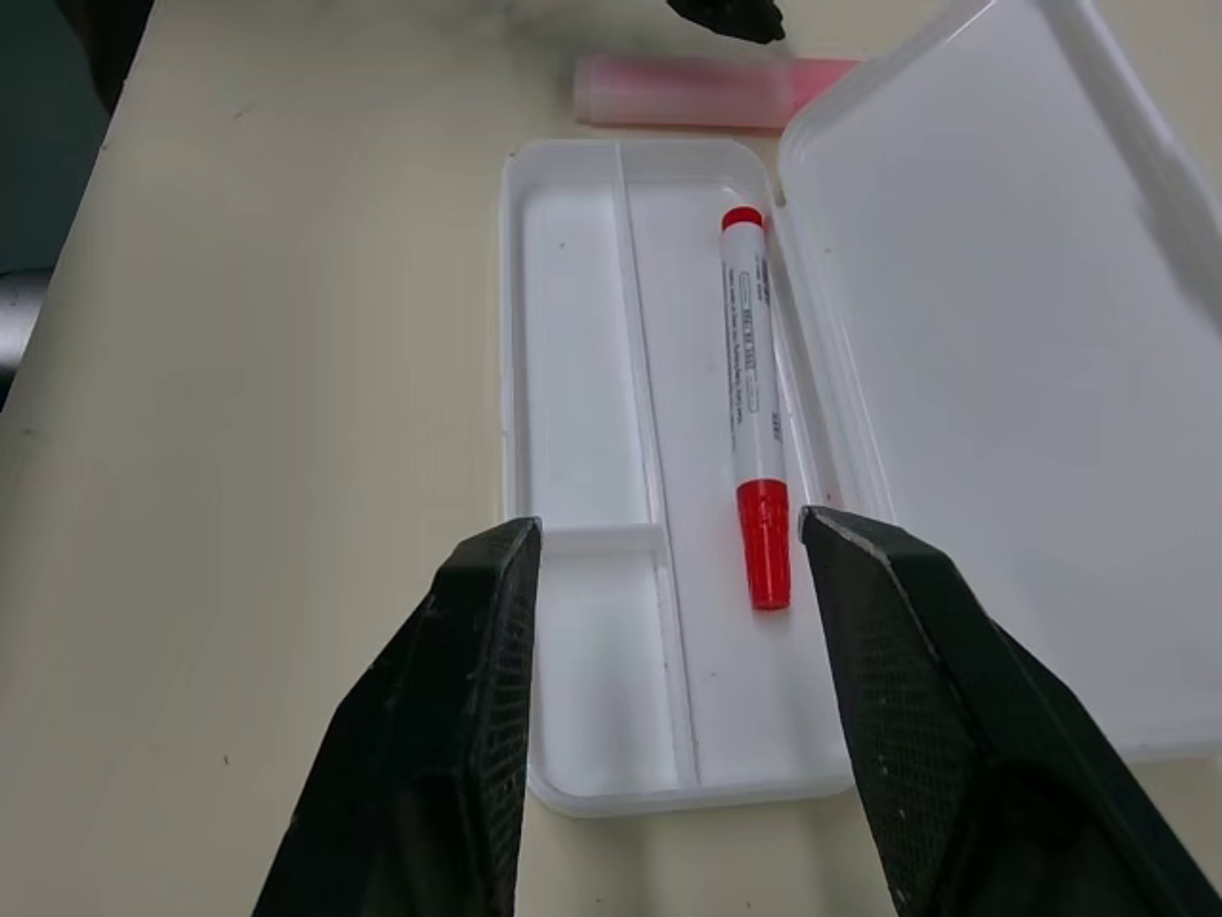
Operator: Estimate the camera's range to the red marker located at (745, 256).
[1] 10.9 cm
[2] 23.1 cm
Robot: [2] 23.1 cm
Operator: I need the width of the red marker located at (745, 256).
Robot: 1.3 cm
